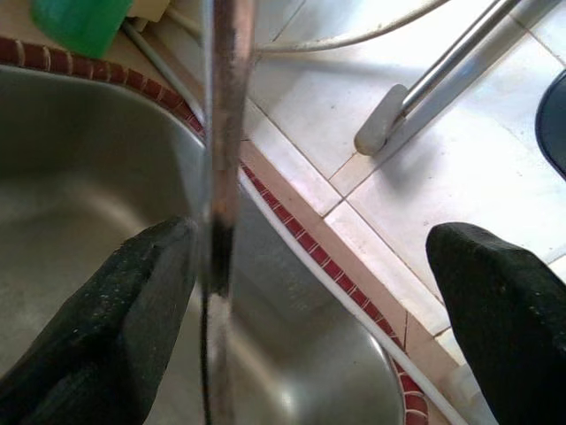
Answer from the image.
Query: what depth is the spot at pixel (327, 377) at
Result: 33.7 cm
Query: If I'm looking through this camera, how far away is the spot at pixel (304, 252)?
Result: 34.0 cm
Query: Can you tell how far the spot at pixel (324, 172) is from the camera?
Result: 40.9 cm
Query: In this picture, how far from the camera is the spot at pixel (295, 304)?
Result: 35.1 cm
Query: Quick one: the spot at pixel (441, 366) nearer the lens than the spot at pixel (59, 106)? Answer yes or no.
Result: no
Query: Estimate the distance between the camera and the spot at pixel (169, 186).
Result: 37.5 cm
